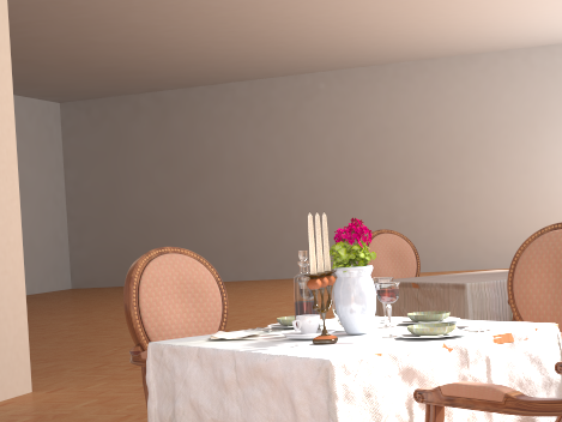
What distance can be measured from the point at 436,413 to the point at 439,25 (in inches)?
594

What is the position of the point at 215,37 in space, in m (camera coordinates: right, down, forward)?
(-1.02, -2.68, 16.46)

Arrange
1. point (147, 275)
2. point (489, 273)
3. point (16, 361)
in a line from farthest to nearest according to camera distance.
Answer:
point (16, 361)
point (489, 273)
point (147, 275)

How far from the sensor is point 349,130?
20.7m

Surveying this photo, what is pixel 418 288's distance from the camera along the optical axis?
5.05 m

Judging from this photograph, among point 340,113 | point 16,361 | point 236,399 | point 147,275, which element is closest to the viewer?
point 236,399

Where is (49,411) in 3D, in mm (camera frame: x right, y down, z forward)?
(-1338, 1161, 6071)

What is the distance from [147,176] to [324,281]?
1969cm

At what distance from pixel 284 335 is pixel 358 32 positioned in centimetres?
1461

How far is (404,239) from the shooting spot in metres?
6.08

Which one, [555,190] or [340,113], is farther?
[340,113]

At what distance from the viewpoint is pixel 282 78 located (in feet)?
69.3

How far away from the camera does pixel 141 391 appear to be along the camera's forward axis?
6.68m

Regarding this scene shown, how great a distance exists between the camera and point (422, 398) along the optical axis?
7.50ft

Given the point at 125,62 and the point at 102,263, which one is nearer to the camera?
the point at 125,62

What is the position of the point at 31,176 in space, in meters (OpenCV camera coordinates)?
(-5.08, -0.70, 21.43)

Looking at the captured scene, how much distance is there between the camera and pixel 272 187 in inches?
834

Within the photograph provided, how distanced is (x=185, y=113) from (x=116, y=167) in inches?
75.2

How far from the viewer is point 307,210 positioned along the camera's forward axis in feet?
68.8

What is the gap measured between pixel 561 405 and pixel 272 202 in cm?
1917

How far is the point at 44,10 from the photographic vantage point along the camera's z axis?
13658 mm

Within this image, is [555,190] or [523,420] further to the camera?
[555,190]

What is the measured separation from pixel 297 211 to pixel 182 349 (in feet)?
60.0
